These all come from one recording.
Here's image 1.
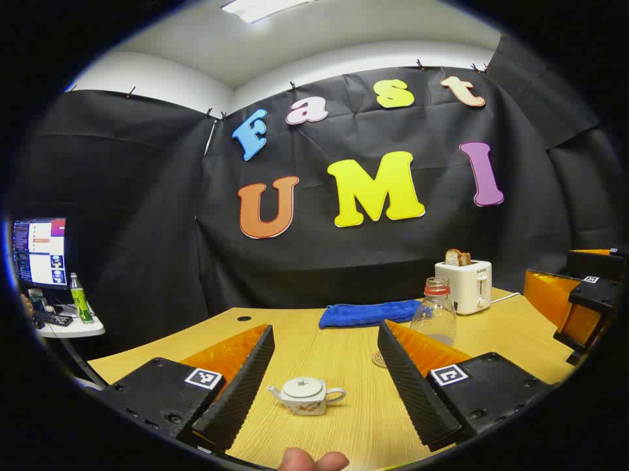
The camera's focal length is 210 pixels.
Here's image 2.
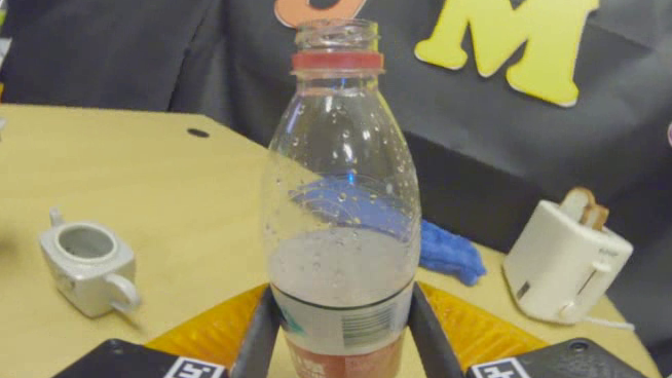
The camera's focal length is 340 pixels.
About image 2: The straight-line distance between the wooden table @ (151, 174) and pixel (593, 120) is 0.810 meters.
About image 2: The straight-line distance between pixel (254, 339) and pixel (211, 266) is 0.257 meters.
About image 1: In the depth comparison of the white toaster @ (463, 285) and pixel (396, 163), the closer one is the white toaster @ (463, 285).
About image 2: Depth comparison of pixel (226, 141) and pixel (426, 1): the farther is pixel (226, 141).
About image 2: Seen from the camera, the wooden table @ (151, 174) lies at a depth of 0.495 meters.
